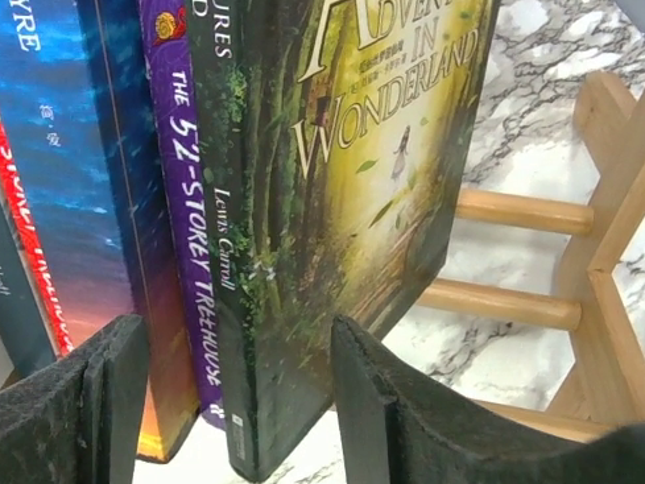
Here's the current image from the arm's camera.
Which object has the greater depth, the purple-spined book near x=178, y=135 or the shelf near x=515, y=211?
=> the shelf
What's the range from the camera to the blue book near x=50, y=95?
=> 110 millimeters
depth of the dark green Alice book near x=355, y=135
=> 149 millimeters
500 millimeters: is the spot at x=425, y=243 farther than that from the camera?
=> nope
